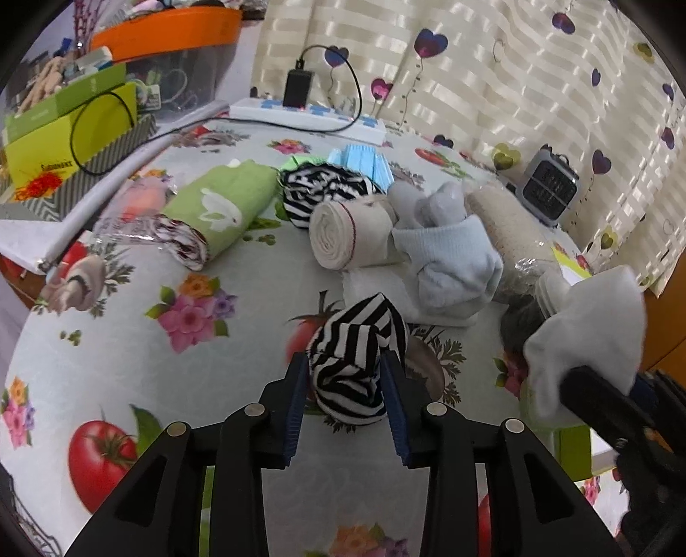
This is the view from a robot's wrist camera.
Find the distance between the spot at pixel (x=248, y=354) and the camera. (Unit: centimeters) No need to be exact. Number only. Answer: 14
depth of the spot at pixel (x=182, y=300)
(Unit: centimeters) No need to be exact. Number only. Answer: 15
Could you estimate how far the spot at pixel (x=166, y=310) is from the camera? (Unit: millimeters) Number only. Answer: 139
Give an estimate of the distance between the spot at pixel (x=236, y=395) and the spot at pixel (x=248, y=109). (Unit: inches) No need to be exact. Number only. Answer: 16
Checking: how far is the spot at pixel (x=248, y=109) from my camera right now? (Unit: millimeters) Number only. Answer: 323
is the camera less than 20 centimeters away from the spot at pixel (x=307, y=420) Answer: yep
